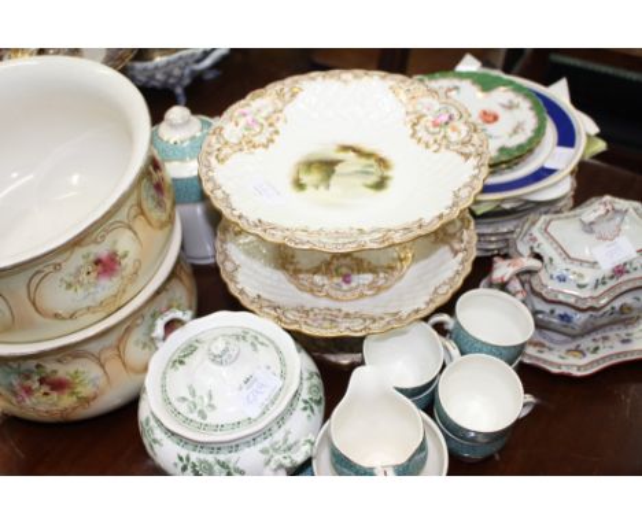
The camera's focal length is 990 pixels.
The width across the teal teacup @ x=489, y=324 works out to 58 mm.
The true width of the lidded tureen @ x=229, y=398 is 139 mm.
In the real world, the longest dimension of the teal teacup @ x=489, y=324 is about 91 mm.
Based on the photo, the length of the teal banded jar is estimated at 148 mm.
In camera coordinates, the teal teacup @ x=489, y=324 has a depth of 901 mm.
